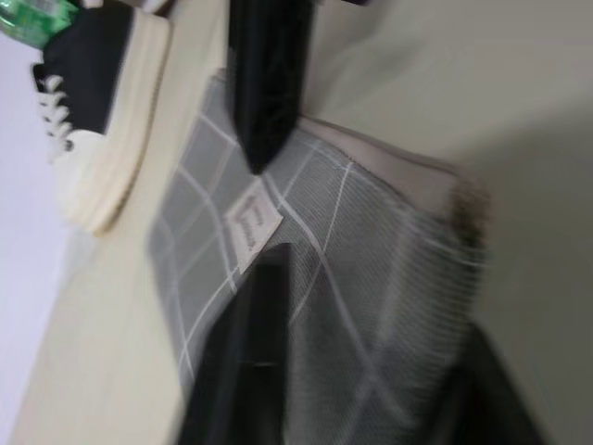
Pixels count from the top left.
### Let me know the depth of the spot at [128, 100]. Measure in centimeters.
~38.1 centimeters.

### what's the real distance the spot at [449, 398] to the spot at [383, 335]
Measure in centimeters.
~1.7 centimeters.

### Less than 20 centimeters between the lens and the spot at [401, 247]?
Yes.

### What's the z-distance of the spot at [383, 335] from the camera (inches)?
~2.9 inches.

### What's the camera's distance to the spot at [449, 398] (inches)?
~2.4 inches.

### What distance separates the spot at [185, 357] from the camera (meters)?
~0.165 meters.

